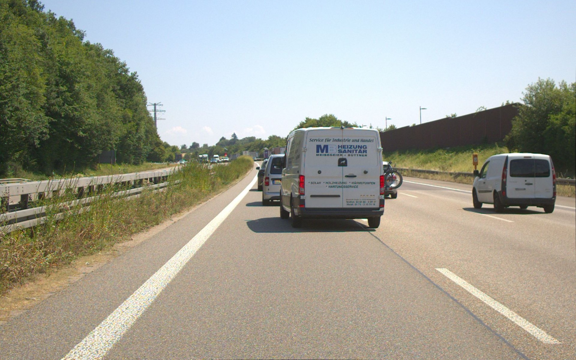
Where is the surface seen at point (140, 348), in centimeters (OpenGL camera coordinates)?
(-121, -142, -852)

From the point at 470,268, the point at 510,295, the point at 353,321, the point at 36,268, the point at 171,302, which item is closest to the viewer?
the point at 353,321

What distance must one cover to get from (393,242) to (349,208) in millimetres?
2078

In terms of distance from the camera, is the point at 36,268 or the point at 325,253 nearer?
the point at 36,268

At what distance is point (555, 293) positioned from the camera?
12.2m

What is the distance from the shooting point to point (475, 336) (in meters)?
9.21

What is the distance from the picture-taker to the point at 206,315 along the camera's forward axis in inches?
410

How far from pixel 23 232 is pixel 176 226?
10685 mm

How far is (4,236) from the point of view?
13258mm

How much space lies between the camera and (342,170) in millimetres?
21476

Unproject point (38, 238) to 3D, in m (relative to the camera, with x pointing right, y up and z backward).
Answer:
(-3.77, -0.94, -15.68)

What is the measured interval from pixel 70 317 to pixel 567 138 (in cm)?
5420

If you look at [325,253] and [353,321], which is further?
[325,253]

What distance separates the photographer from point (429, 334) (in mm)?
9310

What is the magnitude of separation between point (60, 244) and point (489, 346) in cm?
815

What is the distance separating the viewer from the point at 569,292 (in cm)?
1229

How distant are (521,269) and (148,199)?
518 inches

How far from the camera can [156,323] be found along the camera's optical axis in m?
9.78

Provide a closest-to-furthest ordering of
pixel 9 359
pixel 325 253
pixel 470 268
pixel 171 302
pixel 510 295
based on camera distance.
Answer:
pixel 9 359, pixel 171 302, pixel 510 295, pixel 470 268, pixel 325 253

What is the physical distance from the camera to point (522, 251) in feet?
58.6

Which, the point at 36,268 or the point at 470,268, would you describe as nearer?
the point at 36,268

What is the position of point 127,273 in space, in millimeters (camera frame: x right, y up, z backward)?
(-2196, -1328, -14192)

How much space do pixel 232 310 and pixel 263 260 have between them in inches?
208
